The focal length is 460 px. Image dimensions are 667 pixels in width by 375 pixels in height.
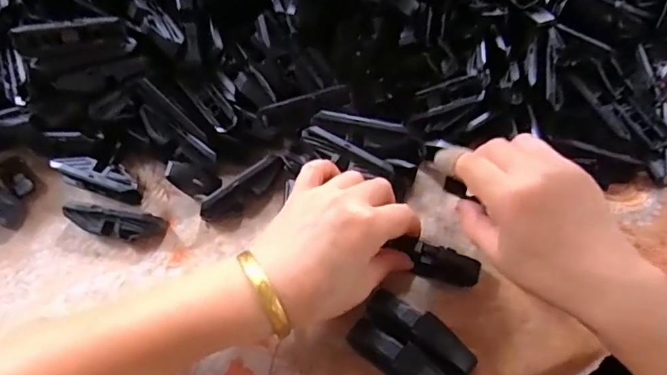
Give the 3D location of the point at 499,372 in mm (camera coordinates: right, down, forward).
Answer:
(105, 117, 284)

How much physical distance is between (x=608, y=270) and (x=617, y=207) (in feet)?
0.376

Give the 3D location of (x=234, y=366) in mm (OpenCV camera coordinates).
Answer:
(-64, 115, 287)

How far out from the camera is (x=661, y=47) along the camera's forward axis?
39.2 cm

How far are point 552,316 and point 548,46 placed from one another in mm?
202

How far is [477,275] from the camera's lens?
0.306 meters

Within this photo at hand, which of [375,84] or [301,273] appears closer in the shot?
[301,273]

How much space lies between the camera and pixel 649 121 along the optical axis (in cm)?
34.9

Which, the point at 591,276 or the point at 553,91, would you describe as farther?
the point at 553,91

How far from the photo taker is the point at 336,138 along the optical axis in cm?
33.5

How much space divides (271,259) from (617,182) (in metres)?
0.266

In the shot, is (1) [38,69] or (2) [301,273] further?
(1) [38,69]

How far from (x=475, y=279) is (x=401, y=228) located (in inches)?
2.80

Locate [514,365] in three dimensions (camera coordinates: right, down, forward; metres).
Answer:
(0.114, 0.113, 0.284)

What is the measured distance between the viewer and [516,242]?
0.265 metres

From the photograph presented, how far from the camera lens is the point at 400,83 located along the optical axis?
368mm

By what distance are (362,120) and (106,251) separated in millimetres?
210

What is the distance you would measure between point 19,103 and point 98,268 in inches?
5.60

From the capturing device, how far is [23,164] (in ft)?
1.205

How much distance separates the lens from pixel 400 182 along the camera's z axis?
339mm

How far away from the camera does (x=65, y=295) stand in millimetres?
309
